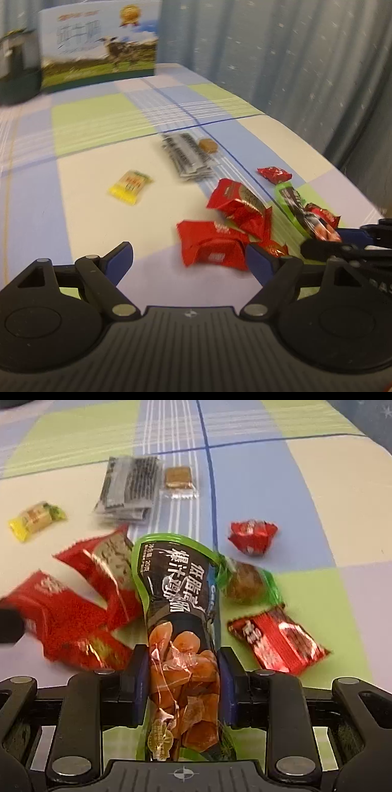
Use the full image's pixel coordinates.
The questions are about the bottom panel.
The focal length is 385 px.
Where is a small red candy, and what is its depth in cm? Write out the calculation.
Pixel: (253, 538)
Endpoints: (229, 534), (272, 541)
Size in pixels = √((272 - 229)² + (541 - 534)²) = 44 px
Actual size ≈ 2.8 cm
Distance = focal length × actual size / size in pixels = 385 × 2.8 / 44 = 24.5 cm
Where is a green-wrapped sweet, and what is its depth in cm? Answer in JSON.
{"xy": [246, 584], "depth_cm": 20.9}
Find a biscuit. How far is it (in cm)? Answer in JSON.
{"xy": [179, 479], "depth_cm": 30.3}
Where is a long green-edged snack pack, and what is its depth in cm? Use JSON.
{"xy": [179, 599], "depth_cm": 15.1}
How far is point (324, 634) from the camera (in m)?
0.19
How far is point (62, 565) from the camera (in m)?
0.26
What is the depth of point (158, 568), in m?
0.16
